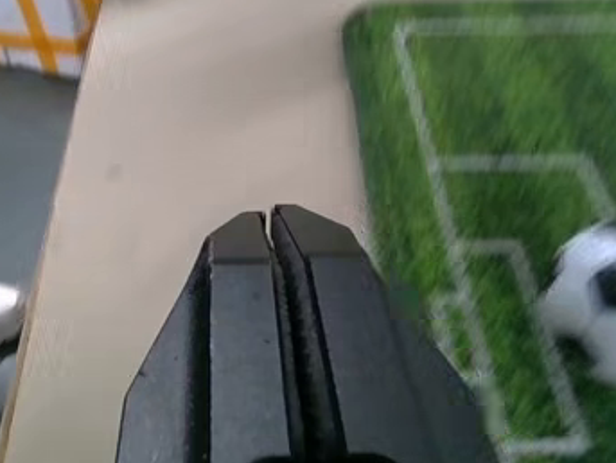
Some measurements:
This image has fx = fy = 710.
In this picture, how far from the camera is pixel (70, 307) (centimeters)?
12.7 cm, roughly.
Taking pixel (248, 234) as the closer one, how much farther is pixel (106, 90) (centimeters)?
Depth difference is 8.6 cm.
For pixel (263, 178) and pixel (534, 462), which is farther from the camera?
Pixel (263, 178) is more distant.
